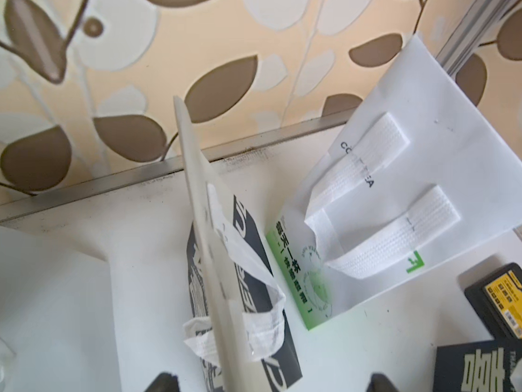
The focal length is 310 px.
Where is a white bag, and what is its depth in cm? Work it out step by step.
Pixel: (421, 185)
Edges: (355, 110), (432, 267)
Span in the image = sqrt((432 - 355)^2 + (267 - 110)^2) = 175 px
True span: about 12.1 cm
Distance = focal length * true span / span in the image = 310 * 12.1 / 175 = 21.4 cm
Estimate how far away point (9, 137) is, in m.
0.32
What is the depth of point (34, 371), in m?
0.22
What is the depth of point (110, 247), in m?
0.37
